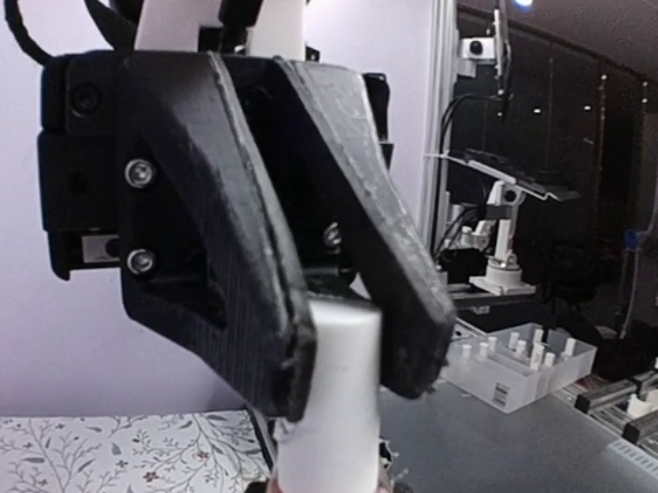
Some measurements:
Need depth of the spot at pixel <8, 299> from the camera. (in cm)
56.4 cm
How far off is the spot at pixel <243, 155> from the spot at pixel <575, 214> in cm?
425.5 cm
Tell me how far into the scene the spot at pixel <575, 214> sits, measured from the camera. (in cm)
371.9 cm
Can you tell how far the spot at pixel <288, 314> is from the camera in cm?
5.2 cm
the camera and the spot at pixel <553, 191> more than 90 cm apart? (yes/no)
No
